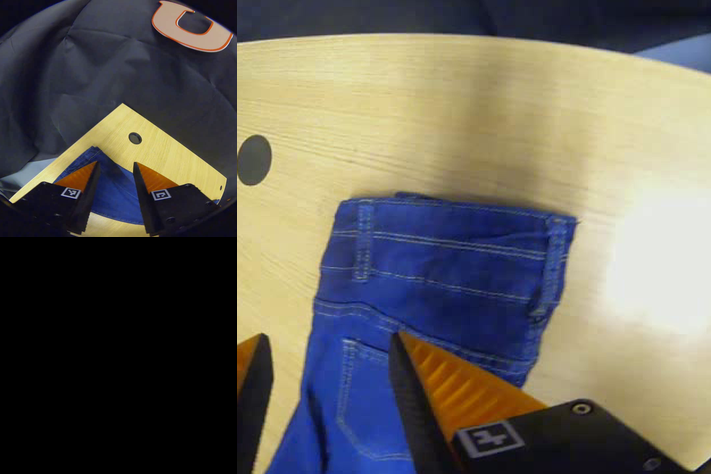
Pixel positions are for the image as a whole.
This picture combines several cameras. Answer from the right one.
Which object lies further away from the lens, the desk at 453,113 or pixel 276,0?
pixel 276,0
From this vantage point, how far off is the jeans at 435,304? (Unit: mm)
248
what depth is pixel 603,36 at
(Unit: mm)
572
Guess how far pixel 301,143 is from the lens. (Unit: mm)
315
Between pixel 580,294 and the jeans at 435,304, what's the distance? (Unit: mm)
101
